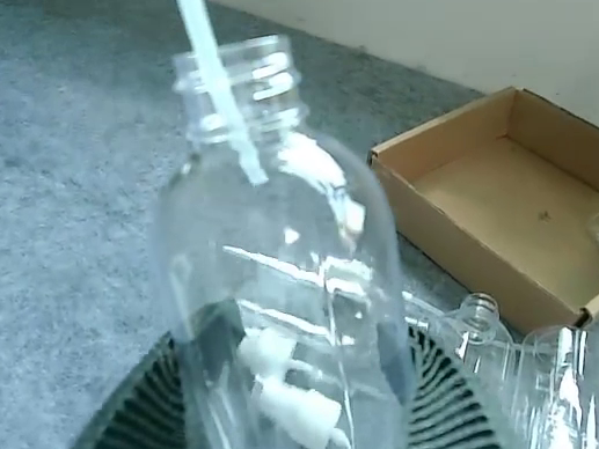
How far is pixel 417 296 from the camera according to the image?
0.294m

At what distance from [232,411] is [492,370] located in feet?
0.643

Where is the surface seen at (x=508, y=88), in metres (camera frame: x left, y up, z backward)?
(-0.158, 0.103, -0.390)

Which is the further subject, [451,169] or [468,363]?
[451,169]

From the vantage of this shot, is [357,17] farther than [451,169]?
Yes

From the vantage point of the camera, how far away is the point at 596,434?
0.777 feet

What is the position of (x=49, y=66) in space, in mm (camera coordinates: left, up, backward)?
(214, 136, -462)

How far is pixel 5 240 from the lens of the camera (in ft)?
1.032

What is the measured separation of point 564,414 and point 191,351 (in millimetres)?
213

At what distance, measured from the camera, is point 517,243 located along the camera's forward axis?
12.75 inches

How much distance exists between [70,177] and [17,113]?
95mm

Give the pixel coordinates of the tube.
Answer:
(207, 57)

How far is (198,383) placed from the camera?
103 millimetres

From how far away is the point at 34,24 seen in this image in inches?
20.45

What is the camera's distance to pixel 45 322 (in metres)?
0.275

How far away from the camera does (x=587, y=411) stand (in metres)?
0.245

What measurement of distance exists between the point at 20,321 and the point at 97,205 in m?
0.090

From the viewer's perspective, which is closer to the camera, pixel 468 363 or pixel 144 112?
pixel 468 363
